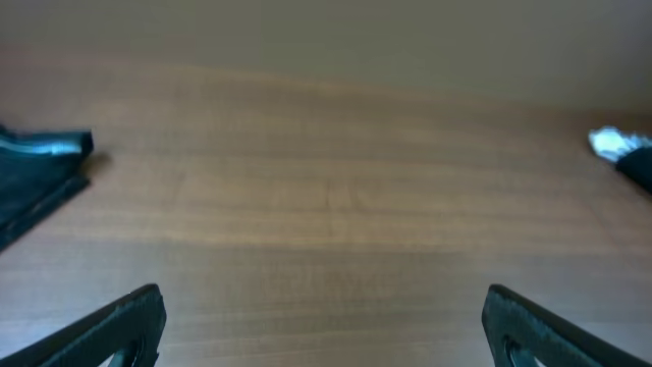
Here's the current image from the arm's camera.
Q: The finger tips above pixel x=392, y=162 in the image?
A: no
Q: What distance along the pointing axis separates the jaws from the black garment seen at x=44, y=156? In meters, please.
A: 0.221
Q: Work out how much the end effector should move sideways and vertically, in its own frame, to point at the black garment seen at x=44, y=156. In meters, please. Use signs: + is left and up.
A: 0.270, -0.041
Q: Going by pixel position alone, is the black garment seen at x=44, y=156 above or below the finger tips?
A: above
